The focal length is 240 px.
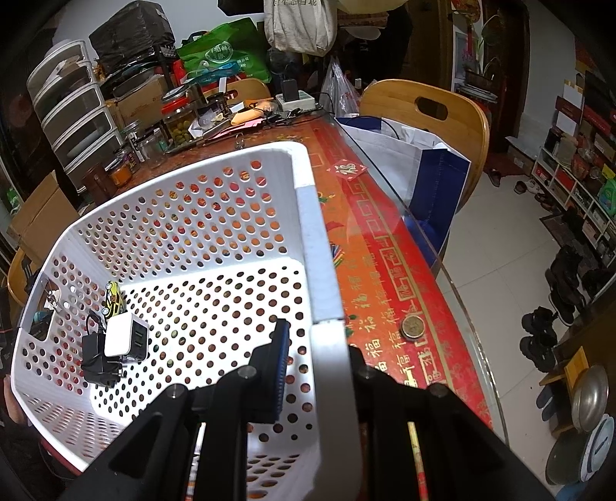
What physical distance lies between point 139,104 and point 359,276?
1.176 meters

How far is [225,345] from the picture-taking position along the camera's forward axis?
195 mm

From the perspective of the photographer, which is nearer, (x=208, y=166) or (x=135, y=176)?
(x=208, y=166)

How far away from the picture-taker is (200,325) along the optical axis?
0.211 metres

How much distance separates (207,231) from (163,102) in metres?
0.604

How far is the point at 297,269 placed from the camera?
23.4 centimetres

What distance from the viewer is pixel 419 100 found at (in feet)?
1.527

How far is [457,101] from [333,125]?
1.001 ft

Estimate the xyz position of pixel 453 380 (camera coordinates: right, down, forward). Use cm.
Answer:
(12.6, 9.9, 15.5)

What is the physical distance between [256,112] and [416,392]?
2.242 ft

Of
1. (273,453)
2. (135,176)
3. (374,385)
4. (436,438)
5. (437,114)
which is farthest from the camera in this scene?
(135,176)

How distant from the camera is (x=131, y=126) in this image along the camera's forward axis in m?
0.488

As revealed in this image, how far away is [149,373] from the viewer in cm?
18.1

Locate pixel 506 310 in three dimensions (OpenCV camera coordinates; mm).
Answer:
(1029, 238, 871)

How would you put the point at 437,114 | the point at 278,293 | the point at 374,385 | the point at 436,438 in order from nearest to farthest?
1. the point at 436,438
2. the point at 374,385
3. the point at 278,293
4. the point at 437,114

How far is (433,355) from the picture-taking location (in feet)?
0.567

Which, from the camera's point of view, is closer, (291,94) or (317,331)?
(317,331)

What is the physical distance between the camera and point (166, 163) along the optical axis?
21.15 inches

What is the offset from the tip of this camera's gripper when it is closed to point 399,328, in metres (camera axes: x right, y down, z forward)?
(0.083, 0.020, 0.065)

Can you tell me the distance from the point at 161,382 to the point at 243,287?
13.0 centimetres

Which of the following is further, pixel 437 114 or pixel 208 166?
pixel 437 114

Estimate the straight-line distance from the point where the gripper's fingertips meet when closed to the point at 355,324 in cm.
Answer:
8.7

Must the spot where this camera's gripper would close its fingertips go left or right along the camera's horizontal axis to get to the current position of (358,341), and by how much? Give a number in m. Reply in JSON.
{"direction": "right", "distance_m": 0.045}

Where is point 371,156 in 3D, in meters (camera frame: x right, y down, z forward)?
(0.147, -0.240, 0.475)

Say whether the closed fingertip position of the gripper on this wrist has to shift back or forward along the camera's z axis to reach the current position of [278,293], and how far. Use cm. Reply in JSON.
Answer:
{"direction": "forward", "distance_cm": 9.1}

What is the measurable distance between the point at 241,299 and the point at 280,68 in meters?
1.165

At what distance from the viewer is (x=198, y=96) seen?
21.35 inches
